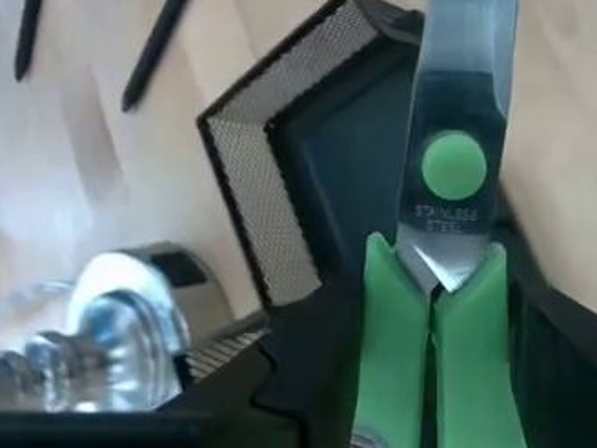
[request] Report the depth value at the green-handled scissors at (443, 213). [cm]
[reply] 9.4 centimetres.
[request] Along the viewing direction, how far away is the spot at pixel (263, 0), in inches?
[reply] 12.6 inches.
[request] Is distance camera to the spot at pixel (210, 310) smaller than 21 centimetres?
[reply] Nope.
